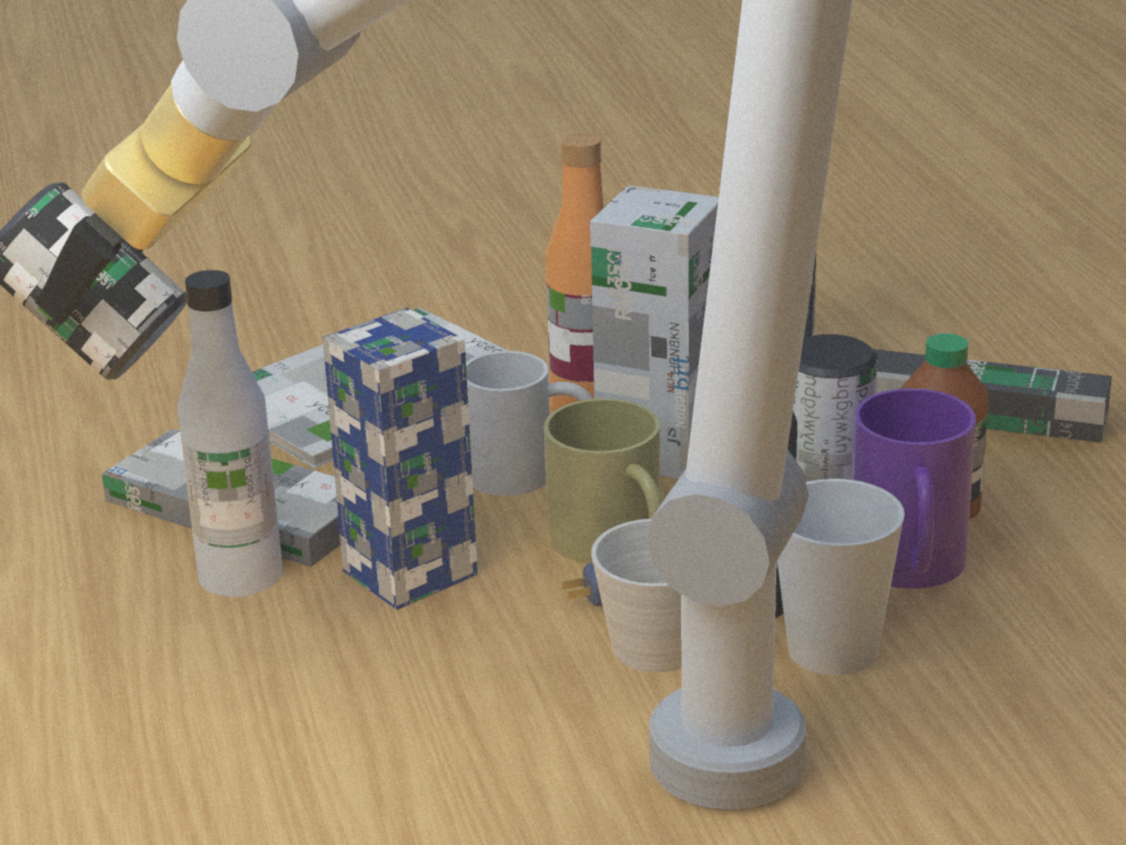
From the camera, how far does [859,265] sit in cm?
205.5

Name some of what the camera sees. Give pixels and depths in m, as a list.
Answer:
- box [402, 455]: 1.517 m

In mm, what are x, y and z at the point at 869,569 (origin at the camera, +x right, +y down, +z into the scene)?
(195, 93, 1437)

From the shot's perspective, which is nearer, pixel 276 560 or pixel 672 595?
pixel 672 595

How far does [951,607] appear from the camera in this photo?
1549 mm

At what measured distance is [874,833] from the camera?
1.34m

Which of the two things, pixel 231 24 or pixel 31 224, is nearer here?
pixel 231 24

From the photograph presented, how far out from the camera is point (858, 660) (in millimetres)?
1479

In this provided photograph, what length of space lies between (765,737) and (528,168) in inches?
40.81

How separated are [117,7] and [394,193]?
74.2 centimetres

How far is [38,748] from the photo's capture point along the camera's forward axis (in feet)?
4.71

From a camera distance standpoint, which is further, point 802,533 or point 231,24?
point 802,533

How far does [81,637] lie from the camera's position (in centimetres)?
154.9

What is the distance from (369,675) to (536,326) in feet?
1.76

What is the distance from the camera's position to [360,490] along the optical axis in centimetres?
155.1

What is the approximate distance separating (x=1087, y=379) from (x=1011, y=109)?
70.1 cm

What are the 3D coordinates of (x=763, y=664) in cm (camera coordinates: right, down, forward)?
(11.9, 14.3, 133.9)

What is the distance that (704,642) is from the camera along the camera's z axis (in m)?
1.33
